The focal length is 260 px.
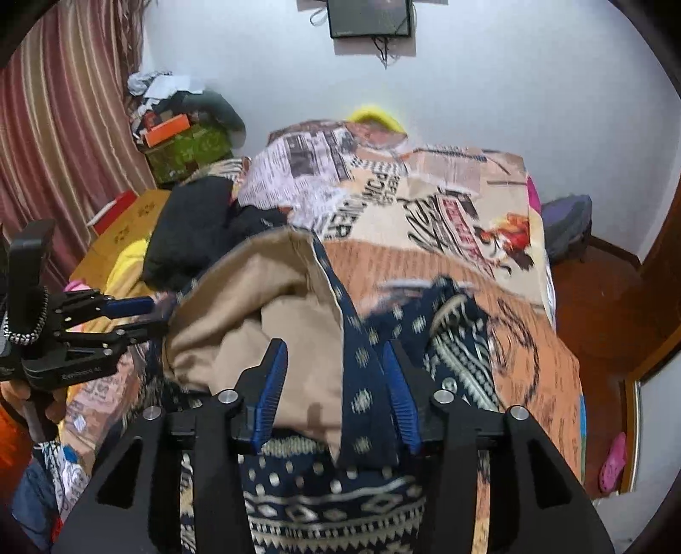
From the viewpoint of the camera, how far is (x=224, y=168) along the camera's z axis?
989 mm

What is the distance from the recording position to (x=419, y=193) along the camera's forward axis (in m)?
0.550

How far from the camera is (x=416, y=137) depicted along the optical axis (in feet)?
3.947

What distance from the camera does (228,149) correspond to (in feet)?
5.150

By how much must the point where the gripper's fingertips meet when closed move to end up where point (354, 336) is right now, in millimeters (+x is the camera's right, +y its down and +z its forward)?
(15, 0, 46)

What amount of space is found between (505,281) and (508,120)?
113.5 cm

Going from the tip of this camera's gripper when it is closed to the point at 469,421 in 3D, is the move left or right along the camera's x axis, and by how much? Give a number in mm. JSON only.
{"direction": "right", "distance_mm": 40}

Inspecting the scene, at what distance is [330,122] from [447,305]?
2.252 ft

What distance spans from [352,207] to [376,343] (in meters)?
0.277

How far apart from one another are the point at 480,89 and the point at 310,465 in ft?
4.835

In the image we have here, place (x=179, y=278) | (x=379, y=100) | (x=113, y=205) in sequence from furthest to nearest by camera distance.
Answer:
(x=379, y=100) > (x=113, y=205) > (x=179, y=278)

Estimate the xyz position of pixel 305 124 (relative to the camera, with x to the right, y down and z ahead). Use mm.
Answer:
(-76, -464, 670)

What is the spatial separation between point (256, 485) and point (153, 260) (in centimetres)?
43.3

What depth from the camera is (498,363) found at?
214 millimetres

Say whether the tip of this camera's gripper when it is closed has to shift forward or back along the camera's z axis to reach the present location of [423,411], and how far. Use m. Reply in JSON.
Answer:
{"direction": "back", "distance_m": 0.058}

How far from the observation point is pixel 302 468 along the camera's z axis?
16.2cm

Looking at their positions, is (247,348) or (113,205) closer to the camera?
(247,348)

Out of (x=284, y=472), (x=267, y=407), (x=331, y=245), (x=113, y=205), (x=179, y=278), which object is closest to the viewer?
(x=267, y=407)

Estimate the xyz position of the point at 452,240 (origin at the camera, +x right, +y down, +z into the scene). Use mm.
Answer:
(220, -77, 441)

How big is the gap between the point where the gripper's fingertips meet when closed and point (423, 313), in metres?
0.115

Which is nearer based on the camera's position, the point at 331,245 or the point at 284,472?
the point at 284,472

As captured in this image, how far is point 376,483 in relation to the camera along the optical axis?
147 millimetres

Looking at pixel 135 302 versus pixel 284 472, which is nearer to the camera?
pixel 284 472

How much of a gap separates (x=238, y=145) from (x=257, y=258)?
173.5cm

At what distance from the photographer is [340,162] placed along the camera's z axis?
2.005 feet

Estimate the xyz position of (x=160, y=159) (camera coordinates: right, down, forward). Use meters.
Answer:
(-1.089, -0.779, 1.276)

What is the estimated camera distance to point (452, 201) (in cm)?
53.5
